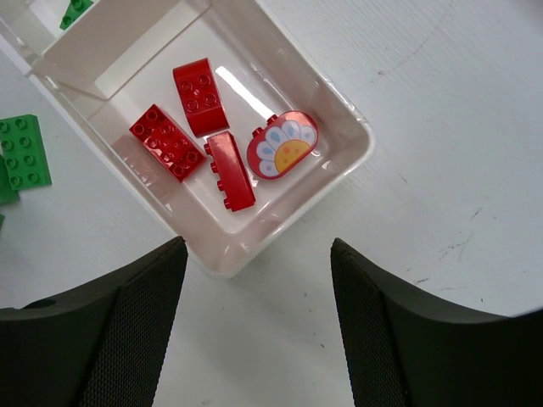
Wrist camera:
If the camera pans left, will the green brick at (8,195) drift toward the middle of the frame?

yes

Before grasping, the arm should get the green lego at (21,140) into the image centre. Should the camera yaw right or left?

left

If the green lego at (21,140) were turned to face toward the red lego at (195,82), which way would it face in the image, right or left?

right

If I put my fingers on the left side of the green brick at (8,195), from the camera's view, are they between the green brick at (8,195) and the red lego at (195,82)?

no

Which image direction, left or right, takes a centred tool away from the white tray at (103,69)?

right

